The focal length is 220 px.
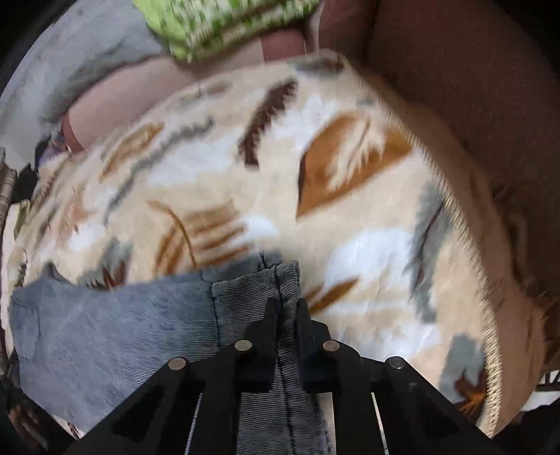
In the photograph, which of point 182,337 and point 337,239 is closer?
point 182,337

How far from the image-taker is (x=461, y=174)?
6.74 inches

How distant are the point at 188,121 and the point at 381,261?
333 mm

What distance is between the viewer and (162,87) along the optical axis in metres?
0.362

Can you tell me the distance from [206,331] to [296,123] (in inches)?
9.52

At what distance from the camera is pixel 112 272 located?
0.595 feet

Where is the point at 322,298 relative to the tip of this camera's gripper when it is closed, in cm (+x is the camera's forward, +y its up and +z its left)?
(1.6, 0.0, -2.6)

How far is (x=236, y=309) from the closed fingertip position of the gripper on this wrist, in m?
0.031

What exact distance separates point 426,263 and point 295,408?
0.451 feet

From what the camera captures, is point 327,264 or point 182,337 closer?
point 182,337

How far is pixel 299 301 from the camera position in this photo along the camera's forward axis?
4.51 inches

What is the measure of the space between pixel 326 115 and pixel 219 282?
9.09 inches

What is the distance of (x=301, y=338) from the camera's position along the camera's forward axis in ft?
0.278

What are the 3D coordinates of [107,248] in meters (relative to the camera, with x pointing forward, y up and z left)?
(0.196, -0.003, 0.212)

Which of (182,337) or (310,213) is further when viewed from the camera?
(310,213)

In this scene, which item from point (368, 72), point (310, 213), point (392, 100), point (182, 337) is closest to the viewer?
point (182, 337)

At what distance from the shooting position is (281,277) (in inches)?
5.33

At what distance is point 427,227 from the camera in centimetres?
15.1

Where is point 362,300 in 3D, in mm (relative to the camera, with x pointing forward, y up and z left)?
(139, -38, -55)

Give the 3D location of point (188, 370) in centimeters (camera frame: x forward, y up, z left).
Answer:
(6.4, -4.6, 3.5)

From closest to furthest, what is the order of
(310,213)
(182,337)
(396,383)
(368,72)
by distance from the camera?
1. (396,383)
2. (182,337)
3. (310,213)
4. (368,72)

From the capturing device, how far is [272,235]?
0.569ft

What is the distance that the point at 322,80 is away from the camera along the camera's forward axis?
28.2 centimetres

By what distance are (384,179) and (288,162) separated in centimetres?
9.5

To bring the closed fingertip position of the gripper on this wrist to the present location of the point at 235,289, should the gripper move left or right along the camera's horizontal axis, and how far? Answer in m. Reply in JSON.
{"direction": "left", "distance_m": 0.032}

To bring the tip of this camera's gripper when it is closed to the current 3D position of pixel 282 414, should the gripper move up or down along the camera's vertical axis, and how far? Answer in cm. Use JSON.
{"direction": "down", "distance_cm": 5.6}

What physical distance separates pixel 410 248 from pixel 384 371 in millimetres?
113
